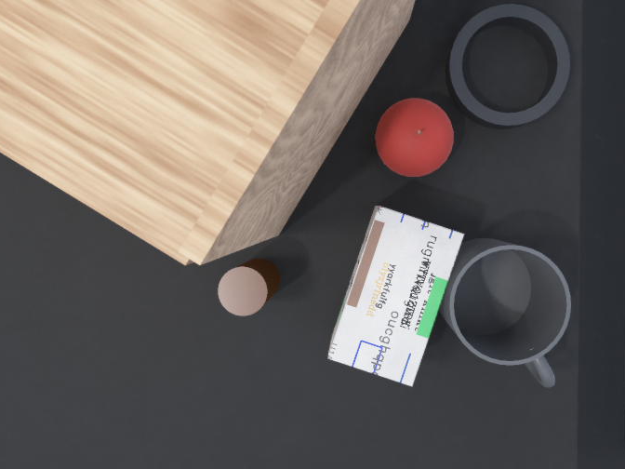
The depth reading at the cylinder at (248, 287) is 44.6 centimetres.
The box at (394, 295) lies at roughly 43.1 centimetres from the camera.
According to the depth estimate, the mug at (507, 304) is 50.0 centimetres from the camera.
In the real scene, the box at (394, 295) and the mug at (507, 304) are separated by 12.7 centimetres, point to point.
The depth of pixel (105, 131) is 26.2 centimetres.
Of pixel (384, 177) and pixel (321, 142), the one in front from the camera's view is pixel (321, 142).
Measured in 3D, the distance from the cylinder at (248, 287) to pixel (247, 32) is 22.8 centimetres.
